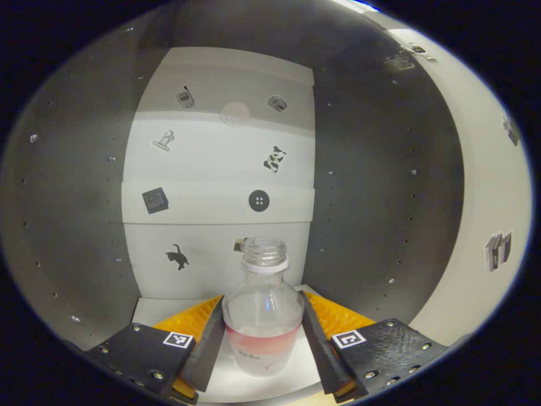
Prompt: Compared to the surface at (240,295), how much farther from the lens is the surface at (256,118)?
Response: roughly 203 mm

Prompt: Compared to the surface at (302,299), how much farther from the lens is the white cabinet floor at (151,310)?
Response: roughly 102 mm

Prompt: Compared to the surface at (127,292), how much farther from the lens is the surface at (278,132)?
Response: roughly 130 mm

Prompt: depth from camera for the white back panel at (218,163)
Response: roughly 290 mm

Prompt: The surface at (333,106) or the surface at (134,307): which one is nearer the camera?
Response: the surface at (134,307)

